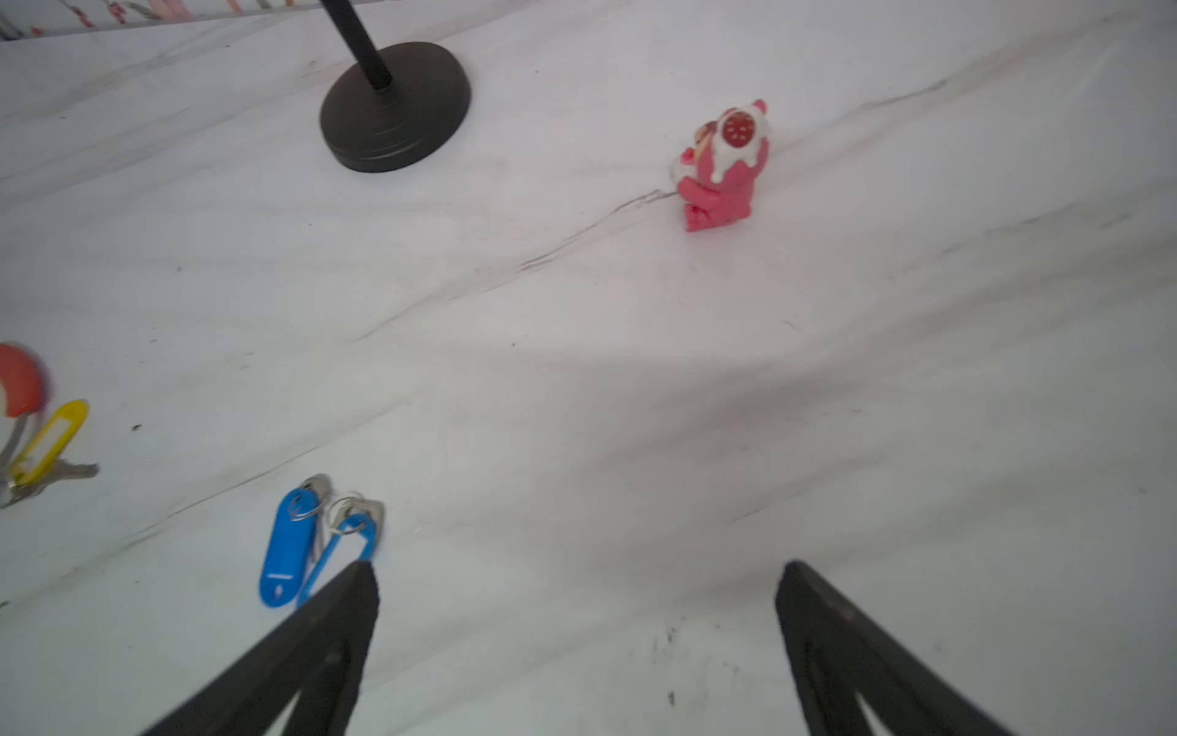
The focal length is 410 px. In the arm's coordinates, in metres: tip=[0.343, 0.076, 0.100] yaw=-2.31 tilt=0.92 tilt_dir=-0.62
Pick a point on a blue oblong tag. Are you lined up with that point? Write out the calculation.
Blue oblong tag: at (292, 538)
Where the gripper would land if it went straight down: (602, 571)
Error right in the picture ≈ -0.150 m
Error up in the picture ≈ 0.013 m
Picture right, in the arm's axes = (cos(yaw), sin(yaw)) = (cos(-2.31), sin(-2.31)) = (-0.674, -0.739)
Picture up, in the arm's axes = (-sin(yaw), cos(yaw)) = (0.739, -0.674)
Move = error right × picture right + error up × picture up = -0.150 × (-0.674, -0.739) + 0.013 × (0.739, -0.674) = (0.111, 0.102) m
Goal = tip + move = (0.343, 0.076) + (0.111, 0.102) = (0.454, 0.178) m
Length of the move = √(0.111² + 0.102²) = 0.151 m
Lined up (within 0.02 m)? 0.151 ≥ 0.02, so no
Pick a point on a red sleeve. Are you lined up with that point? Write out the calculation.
Red sleeve: at (693, 192)
Where the gripper would land if it went straight down: (602, 571)
Error right in the picture ≈ 0.056 m
Error up in the picture ≈ 0.167 m
Picture right, in the arm's axes = (cos(yaw), sin(yaw)) = (cos(-2.31), sin(-2.31)) = (-0.674, -0.739)
Picture up, in the arm's axes = (-sin(yaw), cos(yaw)) = (0.739, -0.674)
Move = error right × picture right + error up × picture up = 0.056 × (-0.674, -0.739) + 0.167 × (0.739, -0.674) = (0.086, -0.154) m
Goal = tip + move = (0.343, 0.076) + (0.086, -0.154) = (0.429, -0.078) m
Length of the move = √(0.086² + (-0.154)²) = 0.176 m
Lined up (within 0.02 m)? 0.176 ≥ 0.02, so no
